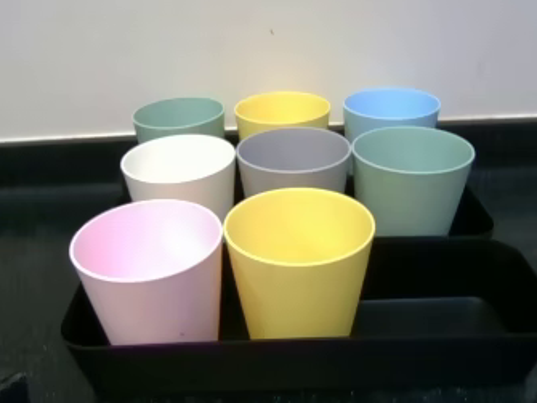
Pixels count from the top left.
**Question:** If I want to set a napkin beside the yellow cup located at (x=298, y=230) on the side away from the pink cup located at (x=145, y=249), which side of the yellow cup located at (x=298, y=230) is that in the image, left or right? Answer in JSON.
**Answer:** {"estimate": "right"}

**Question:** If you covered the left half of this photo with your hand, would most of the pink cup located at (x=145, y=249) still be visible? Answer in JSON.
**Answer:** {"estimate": "no"}

